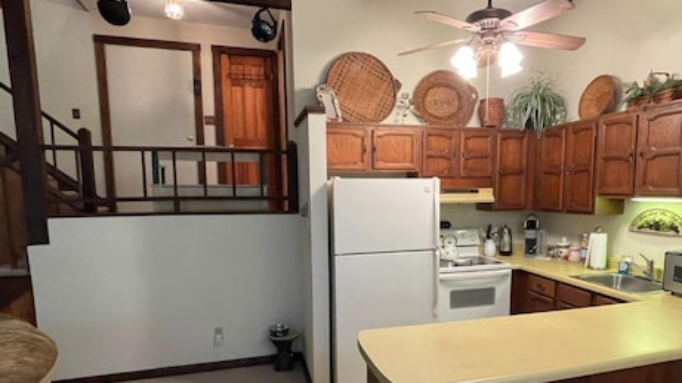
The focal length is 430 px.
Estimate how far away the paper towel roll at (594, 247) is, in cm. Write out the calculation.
Edges: (600, 229), (596, 270)
Physical size ≈ 32.3 cm
Apparent size = sqrt((600 - 596)^2 + (270 - 229)^2) = 41 px
Depth = focal length * physical size / apparent size = 430 * 32.3 / 41 = 338.8 cm
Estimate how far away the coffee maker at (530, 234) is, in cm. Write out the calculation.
Edges: (531, 214), (531, 255)
Physical size ≈ 40.3 cm
Apparent size = 255 - 214 = 41 px
Depth = focal length * physical size / apparent size = 430 * 40.3 / 41 = 422.7 cm
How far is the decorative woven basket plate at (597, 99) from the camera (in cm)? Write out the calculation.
Edges: (597, 76), (597, 117)
Physical size ≈ 32.9 cm
Apparent size = 117 - 76 = 41 px
Depth = focal length * physical size / apparent size = 430 * 32.9 / 41 = 345.0 cm
